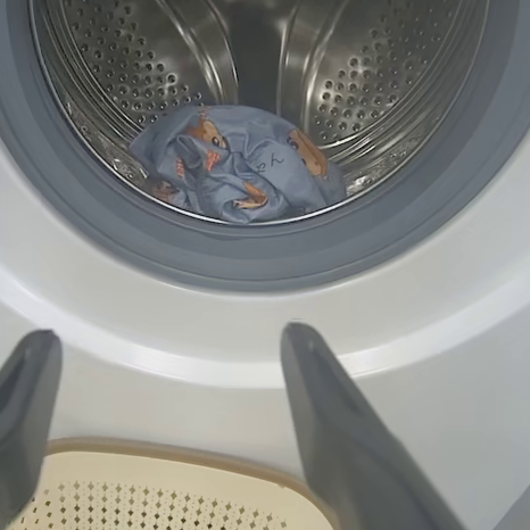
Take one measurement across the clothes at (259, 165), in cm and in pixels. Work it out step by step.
Actual span ≈ 15.6 cm
Edge pixels: (142, 165), (330, 165)
Span in pixels = 330 - 142 = 188 px
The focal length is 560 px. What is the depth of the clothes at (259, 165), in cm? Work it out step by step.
Depth = focal length × actual span / span in pixels = 560 × 15.6 / 188 = 46.5 cm
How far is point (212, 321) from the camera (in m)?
0.41
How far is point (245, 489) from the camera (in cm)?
45.6
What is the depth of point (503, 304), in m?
0.36
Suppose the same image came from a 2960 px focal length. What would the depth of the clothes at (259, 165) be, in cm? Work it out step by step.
Depth = focal length × actual span / span in pixels = 2960 × 15.6 / 188 = 245.6 cm
